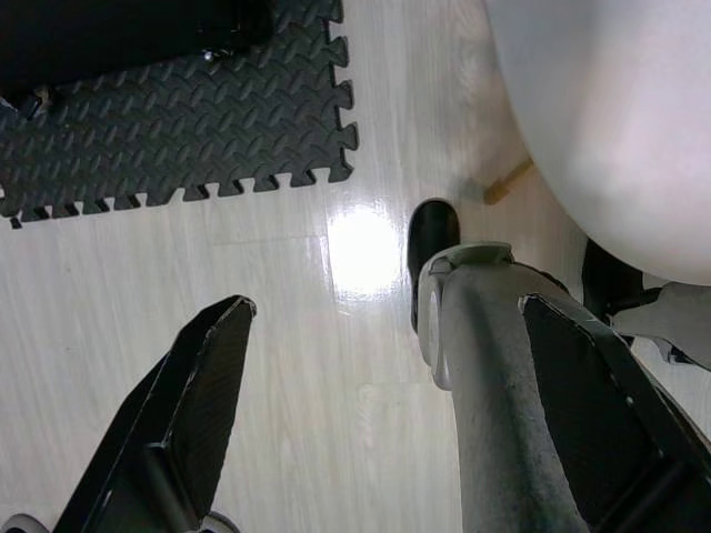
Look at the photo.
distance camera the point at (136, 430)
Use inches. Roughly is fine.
Somewhere near 3 inches.

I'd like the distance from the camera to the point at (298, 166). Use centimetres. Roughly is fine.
Around 62 centimetres.

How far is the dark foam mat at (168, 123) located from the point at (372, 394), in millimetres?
About 486 millimetres.

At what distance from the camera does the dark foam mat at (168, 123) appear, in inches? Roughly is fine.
I'd estimate 25 inches.

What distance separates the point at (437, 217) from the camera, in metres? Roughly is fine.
Looks like 0.59 metres.

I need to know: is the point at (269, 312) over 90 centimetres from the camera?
No.

